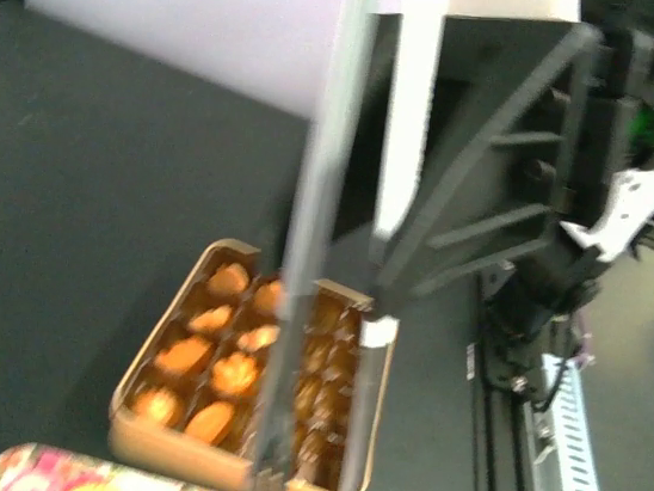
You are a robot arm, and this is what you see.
Need the closer of the surface at x=258, y=314 and the surface at x=269, y=109 to the camera. Answer: the surface at x=258, y=314
Is the surface at x=257, y=202 nearer to the point the photo was taken from than the surface at x=512, y=180? (Y/N) Answer: N
Is the surface at x=418, y=185 more in the foreground than the surface at x=629, y=175? (Y/N) Answer: Y
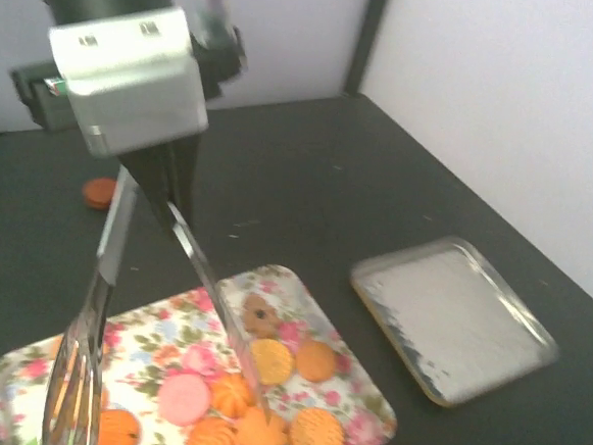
Need the closer of the surface at x=30, y=375 and the surface at x=490, y=239 to the camera. Answer: the surface at x=30, y=375
Is the surface at x=70, y=274 more in the foreground than the surface at x=519, y=210? (Y/N) Answer: Y
